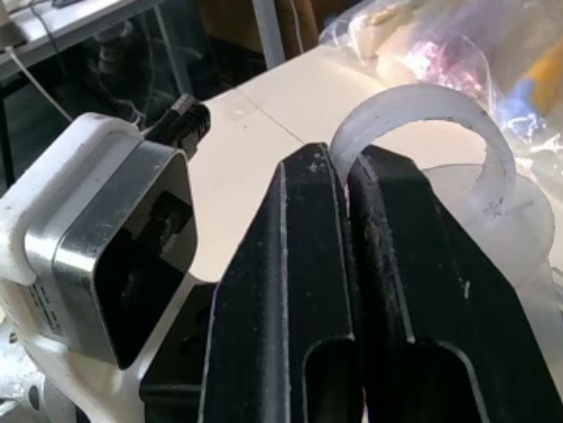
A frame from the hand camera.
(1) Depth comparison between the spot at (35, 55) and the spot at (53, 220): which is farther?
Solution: spot at (35, 55)
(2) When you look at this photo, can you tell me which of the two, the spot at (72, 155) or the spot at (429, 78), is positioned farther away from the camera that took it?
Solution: spot at (429, 78)
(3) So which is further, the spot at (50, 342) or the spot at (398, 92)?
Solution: spot at (50, 342)
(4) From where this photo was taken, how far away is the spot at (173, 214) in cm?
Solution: 15.1
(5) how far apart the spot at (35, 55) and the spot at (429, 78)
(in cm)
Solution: 93.3
